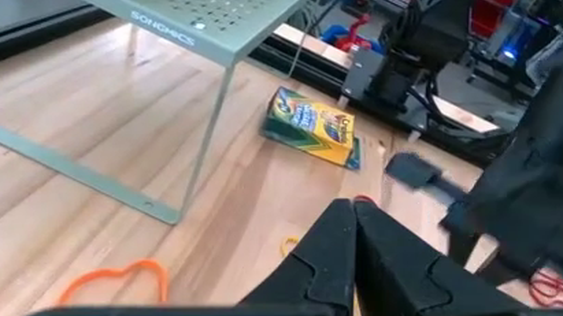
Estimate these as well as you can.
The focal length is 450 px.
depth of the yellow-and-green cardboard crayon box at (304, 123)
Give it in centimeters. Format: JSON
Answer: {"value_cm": 48.3}
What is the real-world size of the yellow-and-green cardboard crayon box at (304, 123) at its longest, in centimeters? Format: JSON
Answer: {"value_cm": 10.6}
